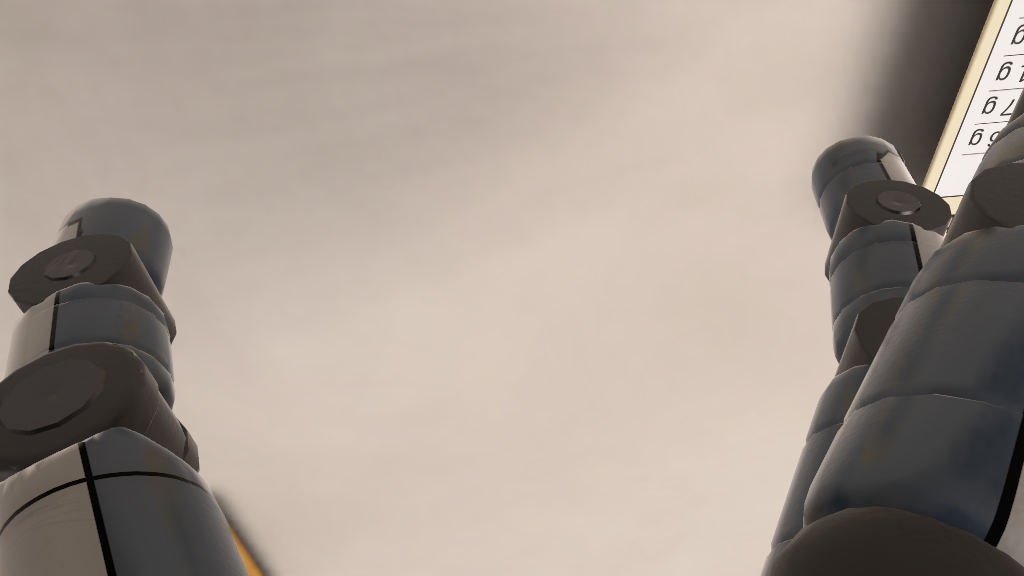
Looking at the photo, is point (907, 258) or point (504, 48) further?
point (504, 48)

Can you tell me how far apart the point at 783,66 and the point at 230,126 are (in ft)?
0.708

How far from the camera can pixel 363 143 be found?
0.861ft

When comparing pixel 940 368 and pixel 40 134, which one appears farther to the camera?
pixel 40 134

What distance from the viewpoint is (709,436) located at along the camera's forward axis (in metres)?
0.399

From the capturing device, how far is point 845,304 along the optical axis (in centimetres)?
9.9

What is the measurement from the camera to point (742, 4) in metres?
0.233

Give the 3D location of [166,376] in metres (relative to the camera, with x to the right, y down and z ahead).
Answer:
(-0.054, 0.014, 0.102)

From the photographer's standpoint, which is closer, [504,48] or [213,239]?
[504,48]

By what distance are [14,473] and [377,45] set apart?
194 millimetres

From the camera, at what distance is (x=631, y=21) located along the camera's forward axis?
0.772 feet

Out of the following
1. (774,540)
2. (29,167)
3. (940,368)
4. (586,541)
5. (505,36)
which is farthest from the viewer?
(586,541)

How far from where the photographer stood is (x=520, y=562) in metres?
0.492

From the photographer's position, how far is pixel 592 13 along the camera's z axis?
233 mm

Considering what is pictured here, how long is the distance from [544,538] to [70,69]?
395mm

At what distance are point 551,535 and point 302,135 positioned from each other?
0.336 metres

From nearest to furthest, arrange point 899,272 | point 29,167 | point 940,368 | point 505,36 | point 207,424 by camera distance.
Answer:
point 940,368 < point 899,272 < point 505,36 < point 29,167 < point 207,424

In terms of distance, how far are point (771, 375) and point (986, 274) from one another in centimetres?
32.4

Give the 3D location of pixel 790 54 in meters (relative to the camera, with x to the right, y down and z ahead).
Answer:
(0.105, -0.088, 0.246)

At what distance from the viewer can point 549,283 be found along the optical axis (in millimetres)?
314

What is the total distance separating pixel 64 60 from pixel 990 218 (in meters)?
0.282

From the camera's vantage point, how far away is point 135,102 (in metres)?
0.248

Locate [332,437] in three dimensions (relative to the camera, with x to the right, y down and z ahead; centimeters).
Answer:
(-10.6, 8.9, 38.5)
